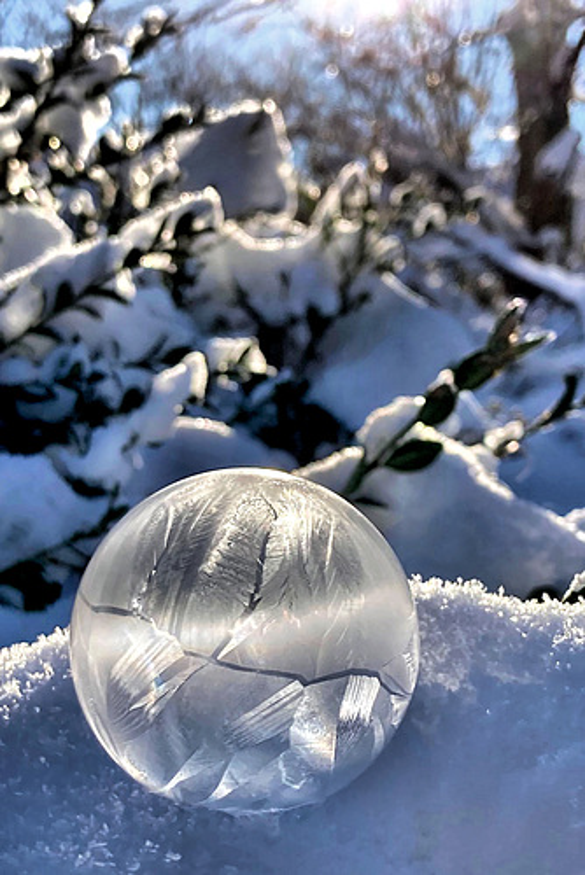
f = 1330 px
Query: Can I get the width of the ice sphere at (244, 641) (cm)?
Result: 7.9cm
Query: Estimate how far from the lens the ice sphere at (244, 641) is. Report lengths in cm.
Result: 30.3cm
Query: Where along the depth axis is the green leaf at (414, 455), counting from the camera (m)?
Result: 0.434m
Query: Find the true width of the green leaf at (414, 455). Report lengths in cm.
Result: 1.0cm
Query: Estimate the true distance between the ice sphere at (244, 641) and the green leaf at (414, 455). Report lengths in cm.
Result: 14.6cm
